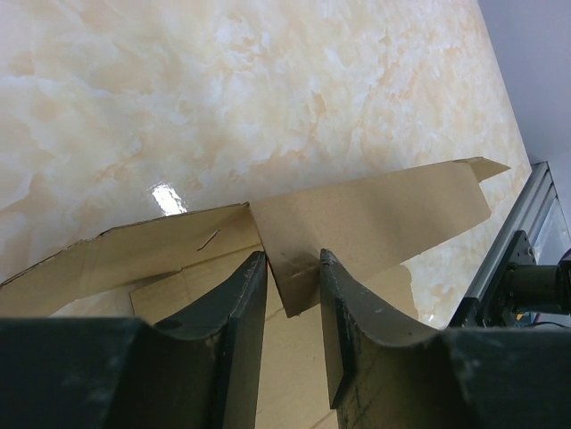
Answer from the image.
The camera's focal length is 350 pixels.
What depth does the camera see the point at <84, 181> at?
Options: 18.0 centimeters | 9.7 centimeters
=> 18.0 centimeters
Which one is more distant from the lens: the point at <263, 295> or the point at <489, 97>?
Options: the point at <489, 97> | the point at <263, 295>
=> the point at <489, 97>
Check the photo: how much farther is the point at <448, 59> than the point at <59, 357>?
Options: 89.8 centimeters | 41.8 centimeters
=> 41.8 centimeters
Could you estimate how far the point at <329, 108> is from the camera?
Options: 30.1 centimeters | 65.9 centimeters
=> 30.1 centimeters
